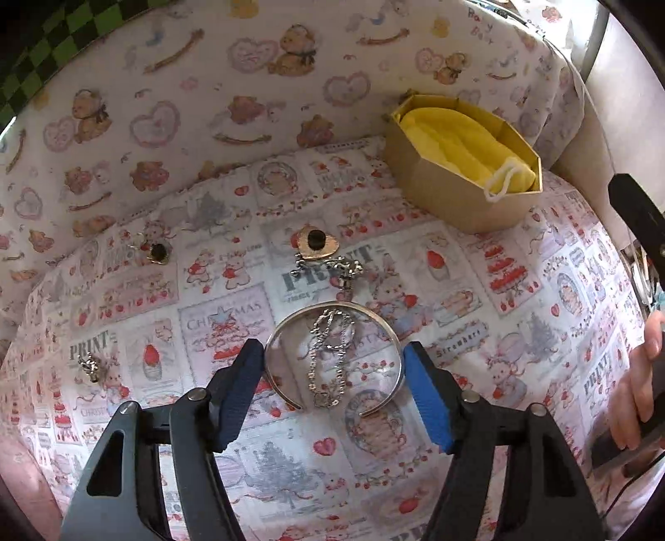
The distance between the lens and the earring @ <159, 252> is 14.0 centimeters.
A string stretched from the spot at <422, 440> to the pouch @ <456, 142> would measure 21.1 centimeters.
Looking through the camera, the spot at <547, 331> is about 12.2 centimeters away.
